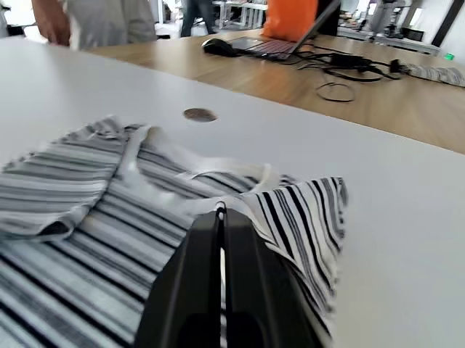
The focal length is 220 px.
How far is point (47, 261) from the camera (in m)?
0.125
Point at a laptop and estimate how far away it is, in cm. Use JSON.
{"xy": [280, 50], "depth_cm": 68.5}
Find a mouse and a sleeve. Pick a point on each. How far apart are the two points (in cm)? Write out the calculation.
Mouse: pixel (213, 46), depth ≈ 60.4 cm
Sleeve: pixel (51, 188), depth ≈ 16.2 cm
Offset in the image plane ≈ 40.2 cm
Depth offset = 60.4 - 16.2 = 44.2 cm
Straight-line distance = √(offset in the image plane² + depth offset²) = √(40.2² + 44.2²) = 59.7 cm
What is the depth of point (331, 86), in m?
0.480
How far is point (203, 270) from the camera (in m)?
0.064
